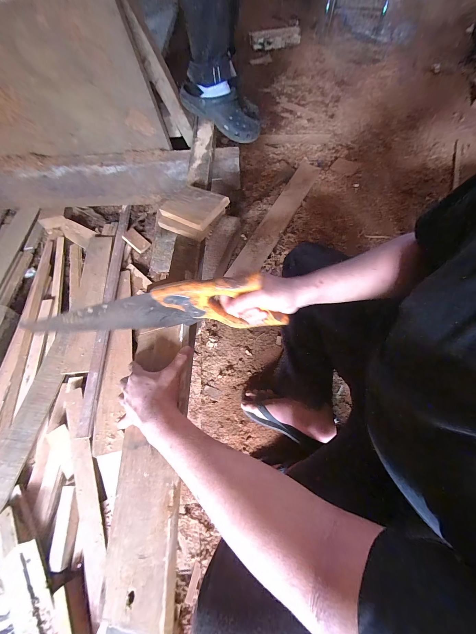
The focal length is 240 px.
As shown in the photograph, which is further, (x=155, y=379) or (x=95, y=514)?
(x=95, y=514)

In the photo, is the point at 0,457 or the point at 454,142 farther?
the point at 454,142

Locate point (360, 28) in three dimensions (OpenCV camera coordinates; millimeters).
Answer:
(817, -1915, 1625)

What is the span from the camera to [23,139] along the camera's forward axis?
2.791ft

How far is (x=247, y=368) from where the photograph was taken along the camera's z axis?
0.753 m

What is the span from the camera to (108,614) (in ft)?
1.045

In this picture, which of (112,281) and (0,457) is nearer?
(0,457)

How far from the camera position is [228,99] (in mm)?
763

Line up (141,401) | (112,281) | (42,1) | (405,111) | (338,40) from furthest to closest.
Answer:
(338,40), (405,111), (112,281), (42,1), (141,401)

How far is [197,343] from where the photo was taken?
796mm

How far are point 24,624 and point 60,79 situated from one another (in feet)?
4.383

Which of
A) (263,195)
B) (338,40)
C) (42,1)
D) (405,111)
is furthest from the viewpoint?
(338,40)

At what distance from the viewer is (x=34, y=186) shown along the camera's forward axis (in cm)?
90.0

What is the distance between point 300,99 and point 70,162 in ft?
4.224

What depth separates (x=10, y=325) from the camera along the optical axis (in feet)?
2.679

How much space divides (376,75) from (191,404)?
6.320 feet

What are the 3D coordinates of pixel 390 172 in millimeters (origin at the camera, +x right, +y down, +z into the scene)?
(672, -639, 1078)

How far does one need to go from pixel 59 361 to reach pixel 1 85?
2.679ft

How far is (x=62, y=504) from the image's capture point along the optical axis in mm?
641

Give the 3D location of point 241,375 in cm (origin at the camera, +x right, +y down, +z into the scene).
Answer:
(1.0, 17.8, 74.4)

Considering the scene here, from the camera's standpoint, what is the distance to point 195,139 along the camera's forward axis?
79.0 centimetres

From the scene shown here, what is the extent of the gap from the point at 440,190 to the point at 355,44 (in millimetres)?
1553

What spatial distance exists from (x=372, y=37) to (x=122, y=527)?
2.787 m
